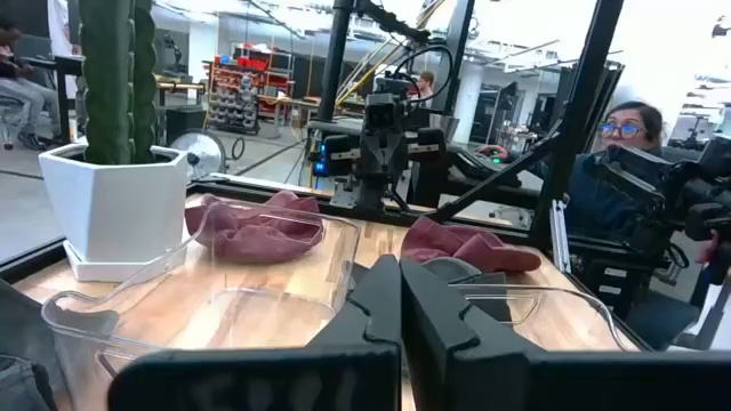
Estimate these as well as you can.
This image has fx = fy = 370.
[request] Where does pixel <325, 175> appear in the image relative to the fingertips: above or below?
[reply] above
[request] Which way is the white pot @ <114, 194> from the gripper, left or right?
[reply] left
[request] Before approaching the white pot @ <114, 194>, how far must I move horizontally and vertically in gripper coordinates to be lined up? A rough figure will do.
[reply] left 29 cm, down 7 cm
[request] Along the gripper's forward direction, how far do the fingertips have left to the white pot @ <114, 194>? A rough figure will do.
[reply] 29 cm
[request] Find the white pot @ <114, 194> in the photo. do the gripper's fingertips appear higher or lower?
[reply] lower
